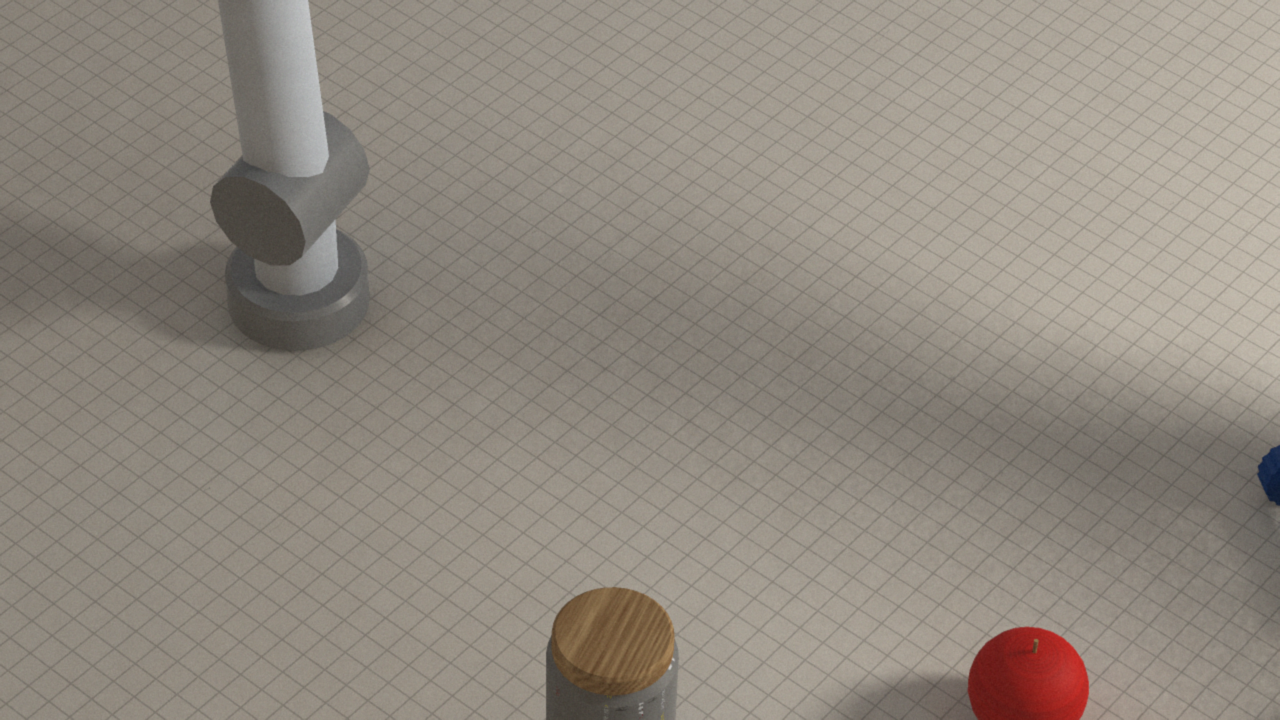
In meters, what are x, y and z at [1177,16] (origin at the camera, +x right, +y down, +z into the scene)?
(0.391, -0.250, 2.359)

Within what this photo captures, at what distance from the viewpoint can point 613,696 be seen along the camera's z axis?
1750mm

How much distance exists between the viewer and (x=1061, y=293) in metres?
2.155

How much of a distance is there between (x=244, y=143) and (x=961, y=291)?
489 millimetres

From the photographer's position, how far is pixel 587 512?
6.596 ft

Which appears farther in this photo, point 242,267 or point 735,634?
point 242,267

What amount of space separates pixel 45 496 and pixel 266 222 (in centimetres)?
21.8

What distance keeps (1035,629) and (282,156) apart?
1.790 feet

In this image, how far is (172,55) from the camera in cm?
230.2

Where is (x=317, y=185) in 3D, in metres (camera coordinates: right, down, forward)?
(-0.202, -0.109, 2.025)

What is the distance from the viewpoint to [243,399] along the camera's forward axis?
2.070 metres

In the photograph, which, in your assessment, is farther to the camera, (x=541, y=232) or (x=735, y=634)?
(x=541, y=232)

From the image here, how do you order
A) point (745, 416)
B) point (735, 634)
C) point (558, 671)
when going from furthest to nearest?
point (745, 416), point (735, 634), point (558, 671)

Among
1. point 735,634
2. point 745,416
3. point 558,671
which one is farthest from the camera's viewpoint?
point 745,416

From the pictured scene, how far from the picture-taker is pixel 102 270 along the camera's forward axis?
7.050ft

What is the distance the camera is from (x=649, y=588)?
1969mm

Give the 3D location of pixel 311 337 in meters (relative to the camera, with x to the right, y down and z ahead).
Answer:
(-0.212, -0.015, 2.090)

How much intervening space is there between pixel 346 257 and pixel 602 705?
0.475m

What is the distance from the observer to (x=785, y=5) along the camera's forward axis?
2.357m

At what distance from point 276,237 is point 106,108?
0.945 ft

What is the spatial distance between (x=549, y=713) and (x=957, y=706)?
0.266 metres

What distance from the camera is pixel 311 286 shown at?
2.086m
